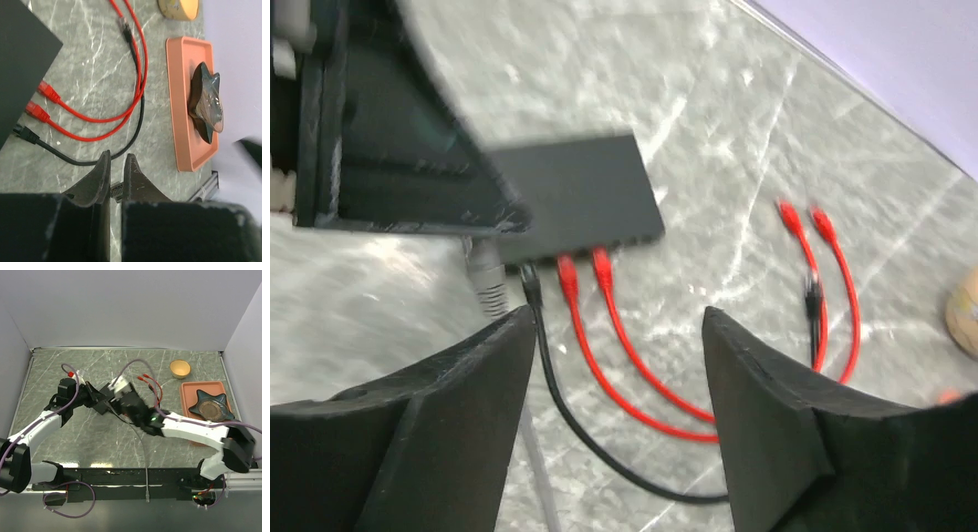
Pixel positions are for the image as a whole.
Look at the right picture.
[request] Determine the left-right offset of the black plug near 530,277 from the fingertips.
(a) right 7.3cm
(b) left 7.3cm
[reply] (b) left 7.3cm
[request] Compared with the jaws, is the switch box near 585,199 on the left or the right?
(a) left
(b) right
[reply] (a) left
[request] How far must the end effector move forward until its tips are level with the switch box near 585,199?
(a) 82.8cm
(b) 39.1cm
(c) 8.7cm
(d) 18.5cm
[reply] (d) 18.5cm
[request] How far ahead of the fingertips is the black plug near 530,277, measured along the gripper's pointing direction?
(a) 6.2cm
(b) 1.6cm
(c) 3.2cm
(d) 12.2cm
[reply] (d) 12.2cm
